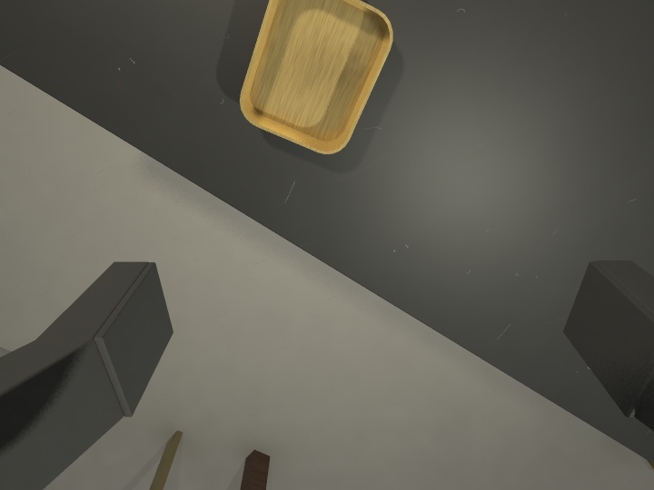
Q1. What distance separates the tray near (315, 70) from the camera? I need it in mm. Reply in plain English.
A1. 370 millimeters, roughly.

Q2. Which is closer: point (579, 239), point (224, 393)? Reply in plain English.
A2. Point (579, 239), it seems.

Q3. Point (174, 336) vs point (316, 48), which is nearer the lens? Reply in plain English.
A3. That's point (316, 48).

